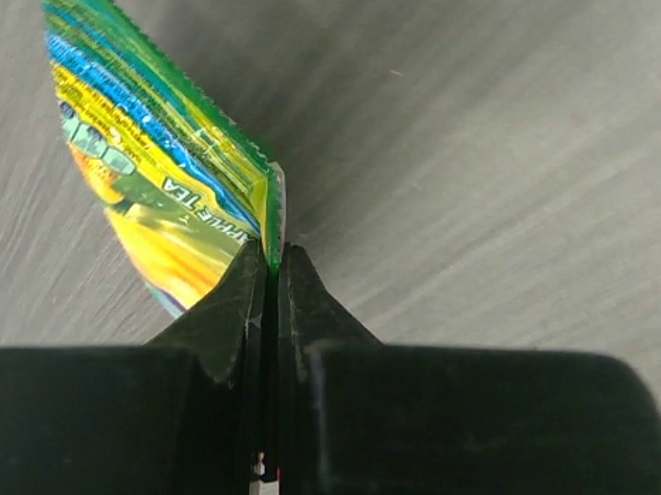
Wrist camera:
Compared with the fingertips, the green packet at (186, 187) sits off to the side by 2 cm left.
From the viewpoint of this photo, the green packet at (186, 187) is 15 cm away.
